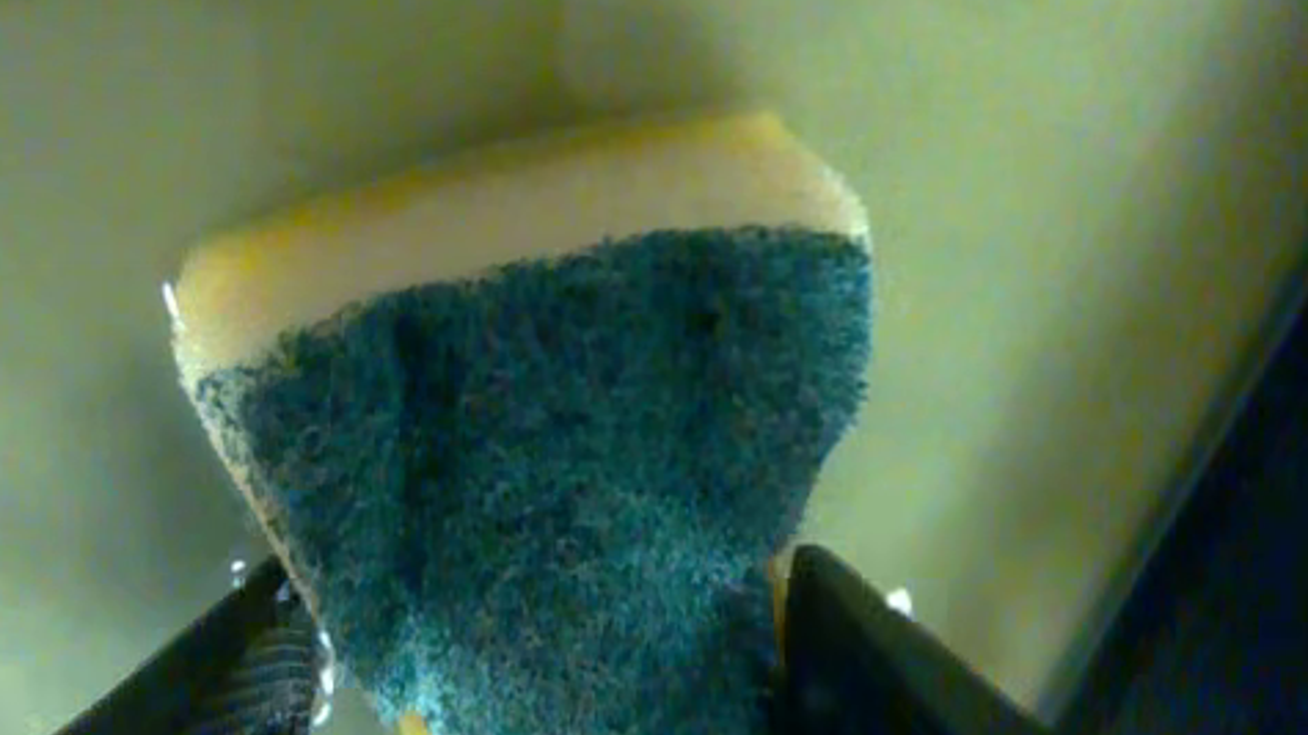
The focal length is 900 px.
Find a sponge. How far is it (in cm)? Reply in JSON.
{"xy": [519, 353], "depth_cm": 6.6}
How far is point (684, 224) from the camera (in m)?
0.07
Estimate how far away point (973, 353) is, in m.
0.10
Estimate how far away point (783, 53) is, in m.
0.09
